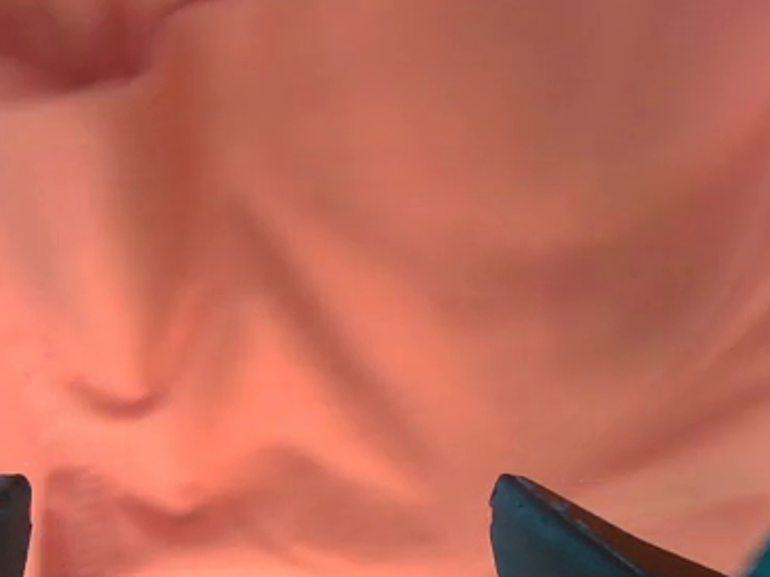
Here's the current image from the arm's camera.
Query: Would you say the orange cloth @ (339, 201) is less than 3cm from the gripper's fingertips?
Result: no
